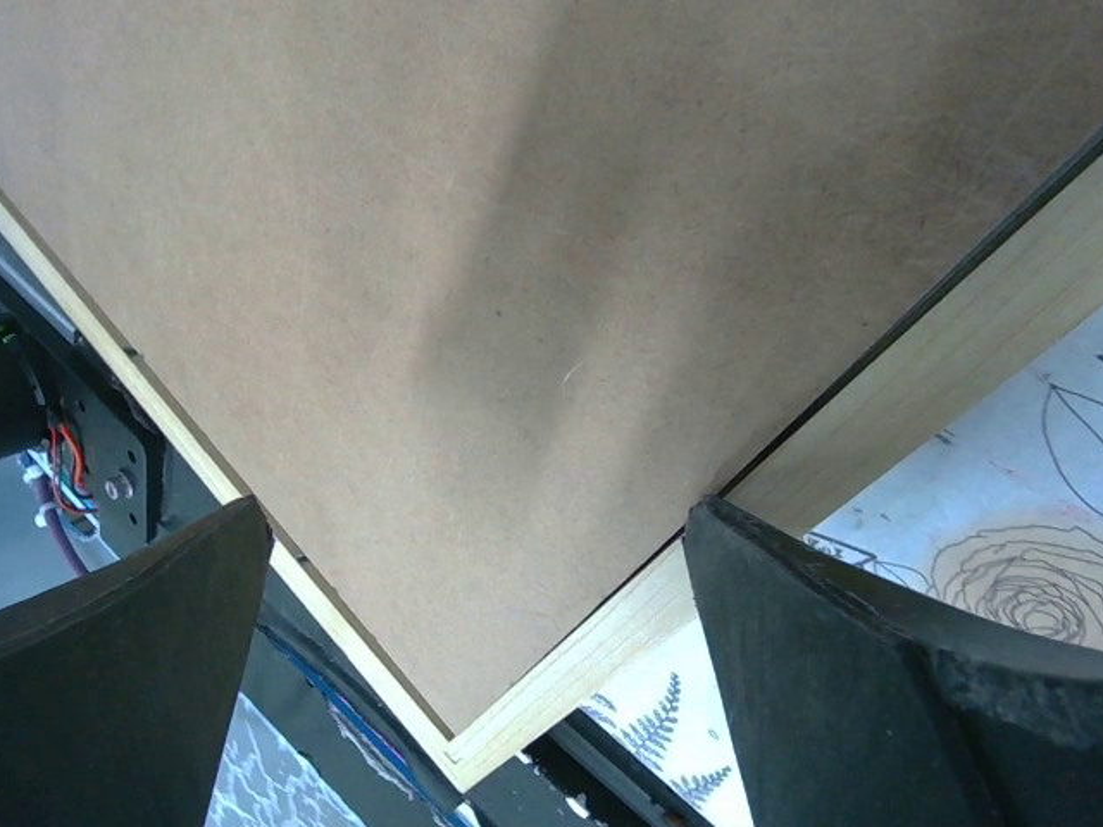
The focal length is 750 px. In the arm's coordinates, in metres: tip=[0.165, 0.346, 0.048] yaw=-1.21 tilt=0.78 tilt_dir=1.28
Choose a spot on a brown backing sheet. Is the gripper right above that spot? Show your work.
Brown backing sheet: at (495, 245)
Spot straight below the gripper: (566, 453)
Offset right in the image: about -0.021 m
Offset up in the image: about 0.045 m
Image right, in the arm's axes = (cos(yaw), sin(yaw)) = (cos(-1.21), sin(-1.21)) = (0.353, -0.936)
Image up, in the arm's axes = (-sin(yaw), cos(yaw)) = (0.936, 0.353)
Move = offset right * image right + offset up * image up = -0.021 * (0.353, -0.936) + 0.045 * (0.936, 0.353) = (0.035, 0.036) m
Goal = tip + move = (0.165, 0.346) + (0.035, 0.036) = (0.200, 0.382) m
Distance to move = sqrt(0.035^2 + 0.036^2) = 0.050 m
Lined up (within 0.02 m)? 0.050 >= 0.02, so no
